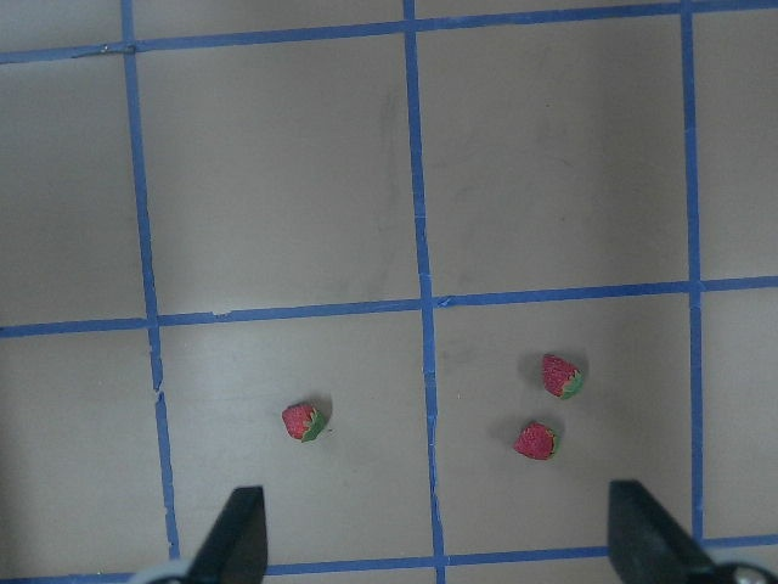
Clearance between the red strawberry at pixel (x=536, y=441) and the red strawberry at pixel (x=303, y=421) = 17 cm
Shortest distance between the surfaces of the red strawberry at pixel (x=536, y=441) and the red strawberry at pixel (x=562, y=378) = 3 cm
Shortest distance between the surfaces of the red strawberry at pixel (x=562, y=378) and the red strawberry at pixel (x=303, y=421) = 19 cm
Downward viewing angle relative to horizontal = 85°
